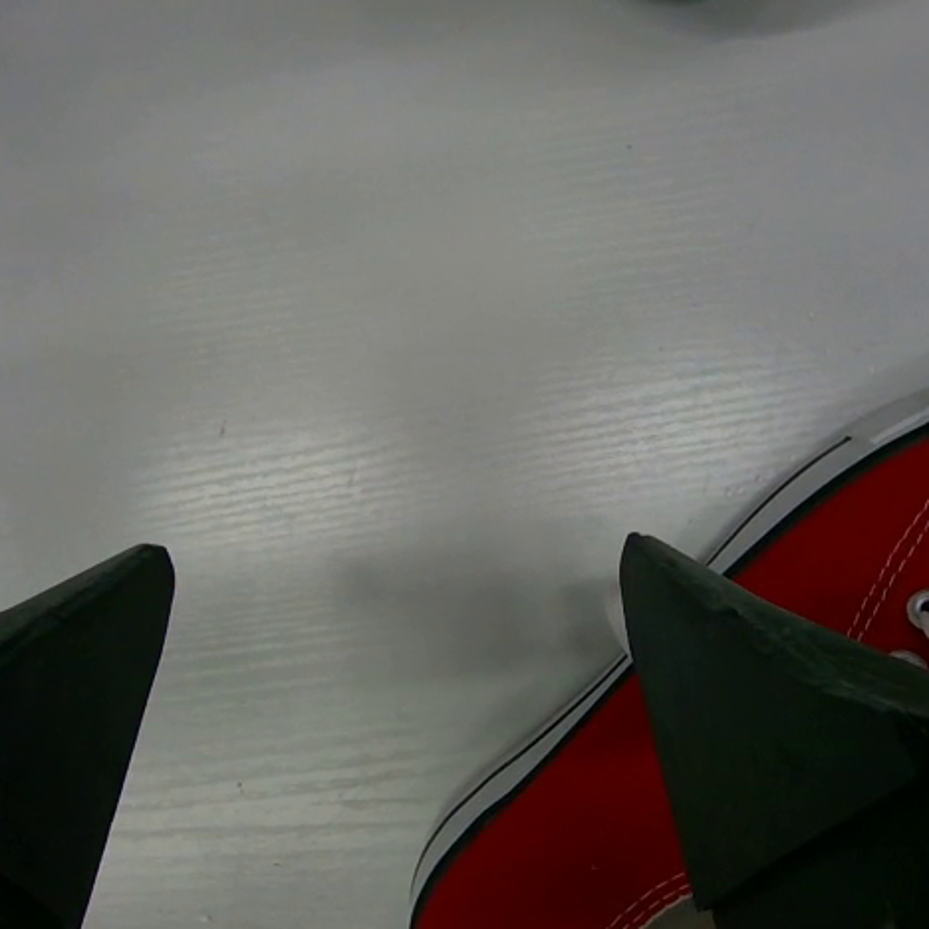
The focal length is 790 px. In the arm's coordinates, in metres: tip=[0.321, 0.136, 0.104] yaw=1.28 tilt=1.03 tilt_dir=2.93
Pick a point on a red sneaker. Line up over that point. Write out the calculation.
Red sneaker: at (908, 536)
Where the gripper would land: (440, 565)
Gap right in the picture ≈ 0.111 m
Gap up in the picture ≈ 0.004 m
Picture right, in the arm's axes = (cos(yaw), sin(yaw)) = (cos(1.28), sin(1.28)) = (0.287, 0.958)
Picture up, in the arm's axes = (-sin(yaw), cos(yaw)) = (-0.958, 0.287)
Move = gap right * picture right + gap up * picture up = 0.111 * (0.287, 0.958) + 0.004 * (-0.958, 0.287) = (0.028, 0.107) m
New position = tip + move = (0.321, 0.136) + (0.028, 0.107) = (0.349, 0.243) m
Distance to move = sqrt(0.028^2 + 0.107^2) = 0.111 m
Lined up before moving (within 0.02 m)? 0.111 >= 0.02, so no
